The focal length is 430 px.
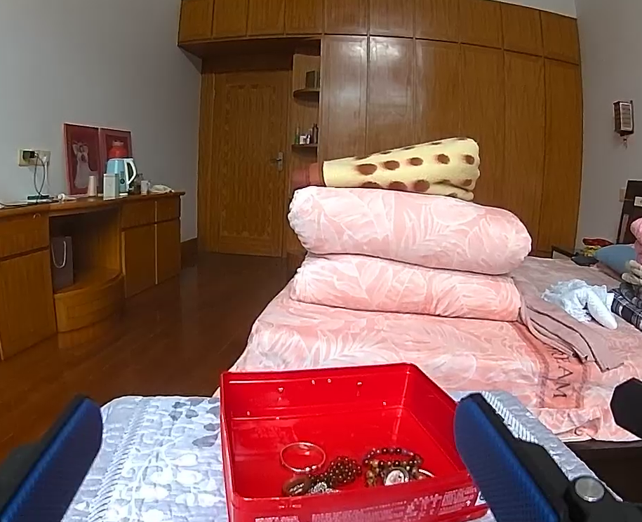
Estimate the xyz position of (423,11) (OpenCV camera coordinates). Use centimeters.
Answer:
(92.7, -214.9, 322.2)

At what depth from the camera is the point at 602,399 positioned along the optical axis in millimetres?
856

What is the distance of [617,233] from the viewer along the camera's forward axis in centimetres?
264.6

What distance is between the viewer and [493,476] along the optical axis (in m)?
0.09

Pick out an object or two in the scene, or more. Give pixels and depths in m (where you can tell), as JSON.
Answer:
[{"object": "bed", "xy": [417, 338], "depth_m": 0.987}, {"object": "wooden cabinet", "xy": [10, 268], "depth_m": 1.398}, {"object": "open red box", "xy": [347, 520], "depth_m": 0.299}, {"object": "thin silver bangle", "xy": [302, 455]}]

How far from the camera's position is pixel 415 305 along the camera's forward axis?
3.654ft

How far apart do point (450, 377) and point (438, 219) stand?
15.84 inches

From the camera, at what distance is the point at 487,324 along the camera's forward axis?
3.569 ft

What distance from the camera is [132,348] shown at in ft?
5.88

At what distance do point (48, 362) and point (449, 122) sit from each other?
3.30 meters

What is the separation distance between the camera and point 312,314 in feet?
3.58

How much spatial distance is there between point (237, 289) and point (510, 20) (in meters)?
3.26

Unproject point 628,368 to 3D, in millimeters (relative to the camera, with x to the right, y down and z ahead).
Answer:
(777, 254, 855)

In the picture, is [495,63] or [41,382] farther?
[495,63]

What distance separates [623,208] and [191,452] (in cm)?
308.5

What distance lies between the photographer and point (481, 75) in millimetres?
3263

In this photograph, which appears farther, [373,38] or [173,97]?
[173,97]

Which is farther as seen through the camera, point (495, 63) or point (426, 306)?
point (495, 63)
